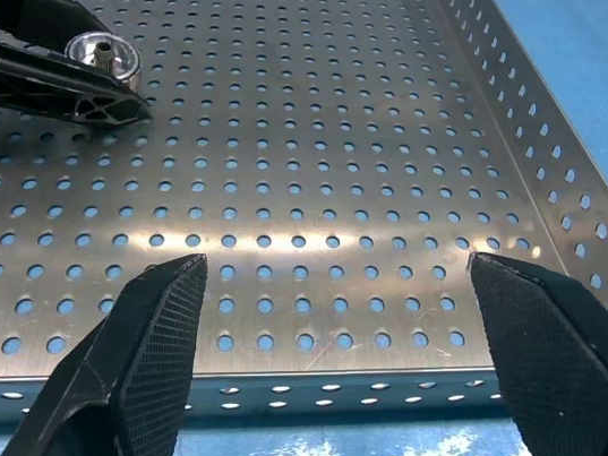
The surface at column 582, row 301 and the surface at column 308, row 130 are 18.9 cm apart.
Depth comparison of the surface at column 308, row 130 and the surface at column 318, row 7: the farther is the surface at column 318, row 7.
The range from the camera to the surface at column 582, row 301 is 7.5 cm.
